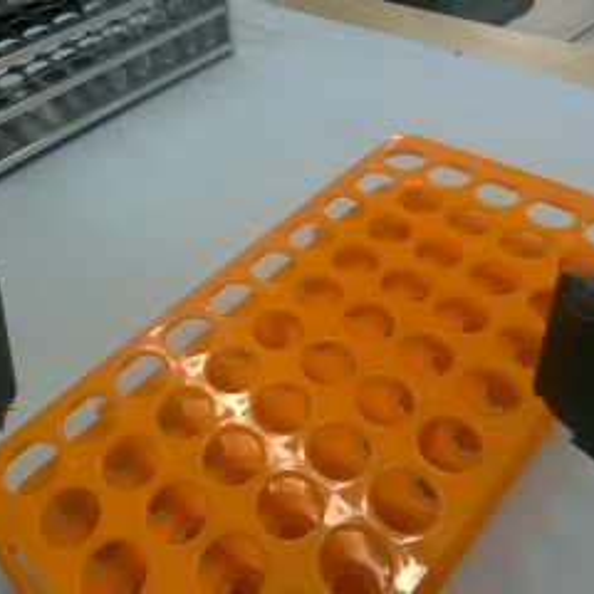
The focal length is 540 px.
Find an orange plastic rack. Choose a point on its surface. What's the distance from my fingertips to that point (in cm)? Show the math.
Where the fingertips would meet: at (276, 328), depth ~ 11.2 cm
Orange plastic rack: at (283, 451), depth ~ 15.9 cm
Forward = object depth - fingertip depth = 15.9 - 11.2 = 4.7 cm
Right of the fingertips ~ 0.6 cm
Down from the fingertips ~ 3.9 cm
Straight-line distance = sqrt(forward**2 + right**2 + down**2) = sqrt(4.7**2 + 0.6**2 + 3.9**2) = 6.1 cm
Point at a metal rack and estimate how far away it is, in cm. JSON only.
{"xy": [33, 68], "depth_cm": 35.8}
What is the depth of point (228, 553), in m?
0.15
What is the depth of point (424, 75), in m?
0.40
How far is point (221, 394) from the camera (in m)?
0.17
